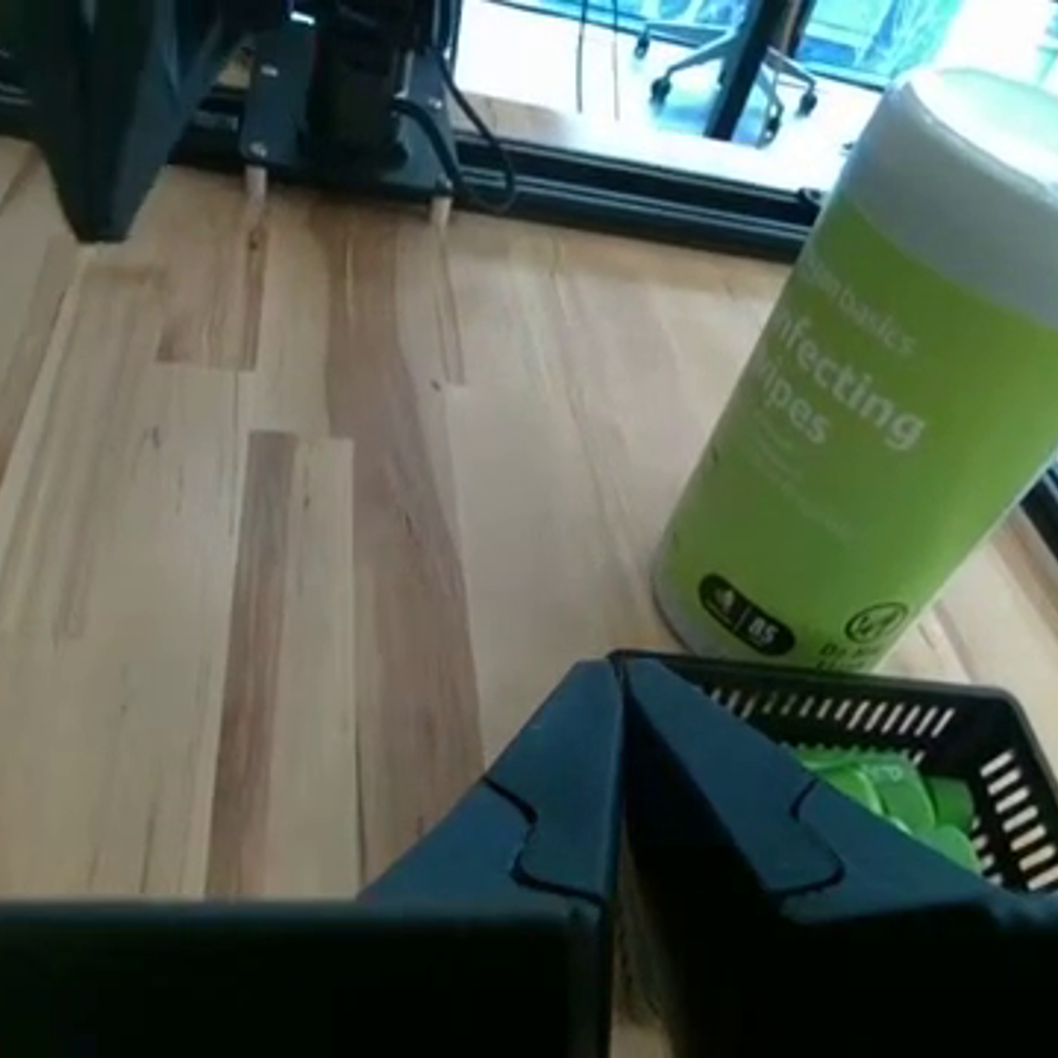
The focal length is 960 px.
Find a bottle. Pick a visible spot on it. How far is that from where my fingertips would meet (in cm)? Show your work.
Where the fingertips would meet: pixel (631, 692), depth ≈ 10.9 cm
Bottle: pixel (1021, 239), depth ≈ 24.3 cm
Forward = object depth − fingertip depth = 24.3 − 10.9 = 13.4 cm
Right of the fingertips ≈ 11.3 cm
Down from the fingertips ≈ -9.3 cm
Distance = √(forward² + right² + down²) = √(13.4² + 11.3² + (-9.3)²) = 19.8 cm
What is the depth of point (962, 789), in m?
0.335
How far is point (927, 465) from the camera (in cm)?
28.8
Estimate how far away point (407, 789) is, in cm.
31.4
